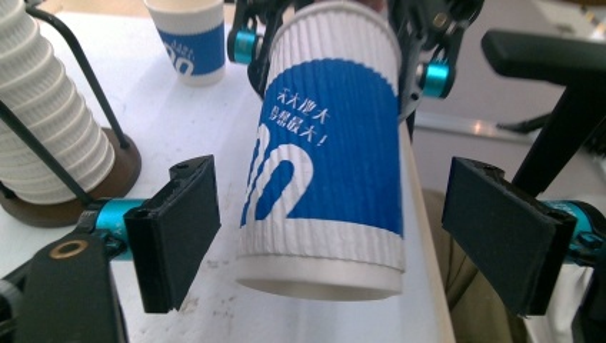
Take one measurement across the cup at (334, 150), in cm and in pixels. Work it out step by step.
True size ≈ 4.7 cm
Endpoints: (256, 145), (398, 155)
Size in pixels = √((398 − 256)² + (155 − 145)²) = 142 px
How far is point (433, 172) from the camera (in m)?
1.098
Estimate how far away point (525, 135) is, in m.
1.236
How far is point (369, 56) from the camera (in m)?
0.105
